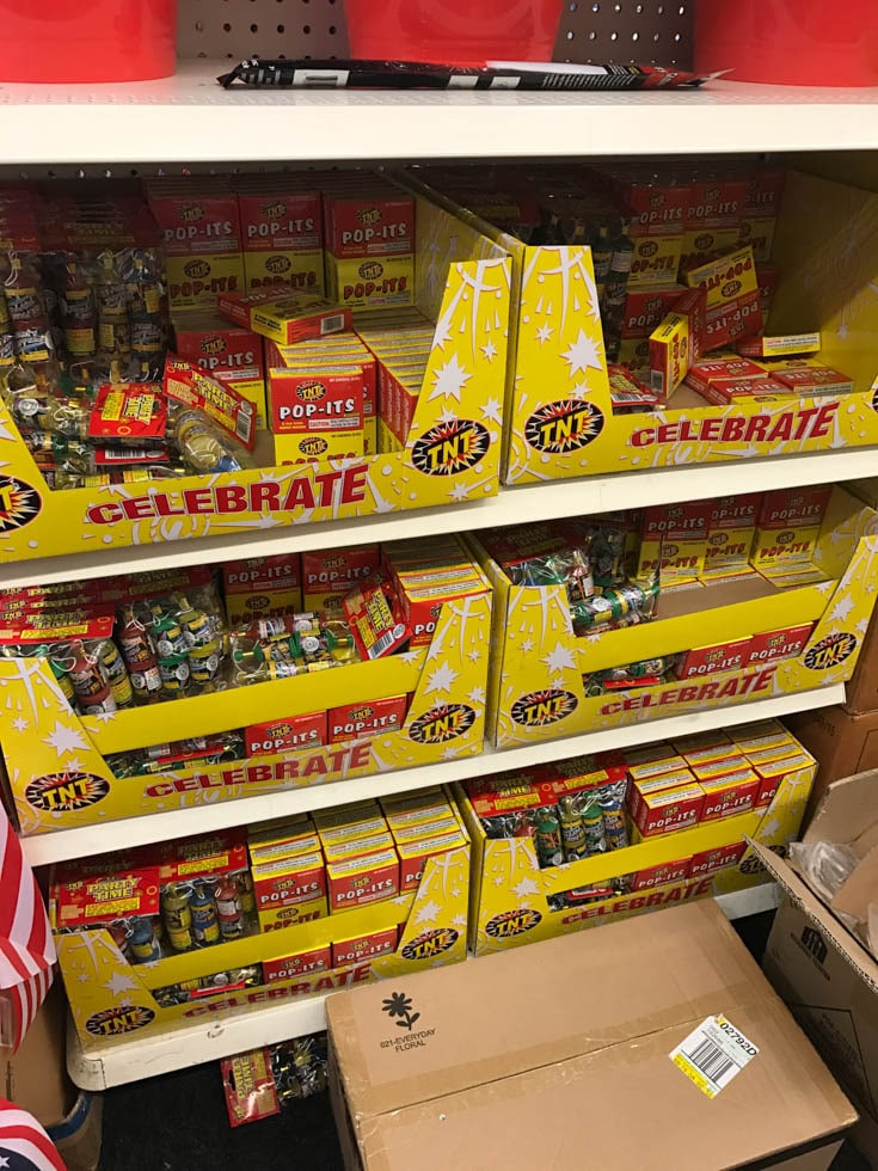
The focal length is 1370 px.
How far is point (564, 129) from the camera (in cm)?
94.1
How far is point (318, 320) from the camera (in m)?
1.08
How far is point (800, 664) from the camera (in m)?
1.29
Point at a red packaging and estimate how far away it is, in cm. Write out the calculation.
Location: (314, 402)
Edge pixels: (269, 403), (362, 400)
Span in pixels = sqrt((362 - 269)^2 + (403 - 400)^2) = 93 px
Actual span: about 7.1 cm
Distance = focal length * actual span / span in pixels = 1370 * 7.1 / 93 = 104.6 cm
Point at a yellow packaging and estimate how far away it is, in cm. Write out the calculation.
Location: (370, 281)
Edge pixels: (326, 281), (413, 281)
Span in pixels = 413 - 326 = 87 px
Actual span: about 7.3 cm
Distance = focal length * actual span / span in pixels = 1370 * 7.3 / 87 = 115.0 cm
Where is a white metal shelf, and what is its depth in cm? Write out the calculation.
Location: (398, 779)
Edge pixels: (28, 851), (840, 696)
Span in pixels = sqrt((840 - 28)^2 + (851 - 696)^2) = 827 px
Actual span: about 72.6 cm
Distance = focal length * actual span / span in pixels = 1370 * 72.6 / 827 = 120.3 cm
